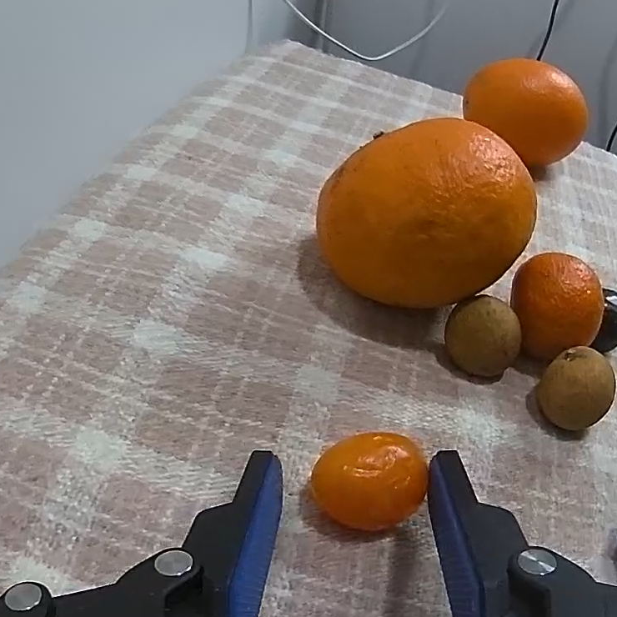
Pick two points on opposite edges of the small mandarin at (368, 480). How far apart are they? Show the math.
True size ≈ 2.3 cm
Endpoints: (368, 433), (368, 531)
Size in the image = 531 − 433 = 98 px
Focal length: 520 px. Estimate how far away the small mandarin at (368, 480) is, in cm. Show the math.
Distance from the camera = focal length × true size ÷ size in the image = 520 × 2.3 ÷ 98 = 12.2 cm
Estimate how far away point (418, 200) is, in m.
0.137
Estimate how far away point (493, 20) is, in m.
0.431
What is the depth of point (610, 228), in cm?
25.3
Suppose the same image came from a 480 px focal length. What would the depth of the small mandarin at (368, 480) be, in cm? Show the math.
Distance from the camera = focal length × true size ÷ size in the image = 480 × 2.3 ÷ 98 = 11.3 cm
